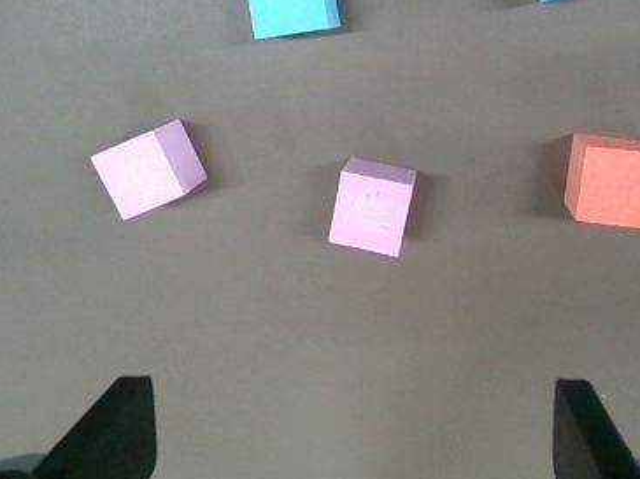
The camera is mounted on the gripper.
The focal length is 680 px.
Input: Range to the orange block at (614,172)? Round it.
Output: 21 in.
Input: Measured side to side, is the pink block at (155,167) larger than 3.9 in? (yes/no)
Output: No.
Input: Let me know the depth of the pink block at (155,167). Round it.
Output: 22 in.
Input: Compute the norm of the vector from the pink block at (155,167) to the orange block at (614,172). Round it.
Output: 15 in.
